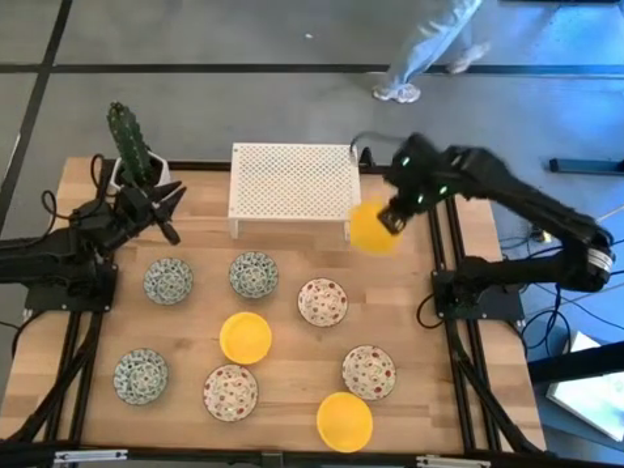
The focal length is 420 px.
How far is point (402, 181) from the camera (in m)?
0.809
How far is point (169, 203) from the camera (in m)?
0.862
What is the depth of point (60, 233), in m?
0.816
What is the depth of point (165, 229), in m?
0.827
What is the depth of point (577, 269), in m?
0.666
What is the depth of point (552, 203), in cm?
65.9
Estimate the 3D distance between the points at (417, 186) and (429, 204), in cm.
4.2
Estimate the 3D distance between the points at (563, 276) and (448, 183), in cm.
25.4
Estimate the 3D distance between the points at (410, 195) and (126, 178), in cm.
57.3
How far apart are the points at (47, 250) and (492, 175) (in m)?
0.803
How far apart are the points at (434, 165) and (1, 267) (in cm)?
85.4
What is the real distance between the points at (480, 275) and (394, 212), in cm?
25.2
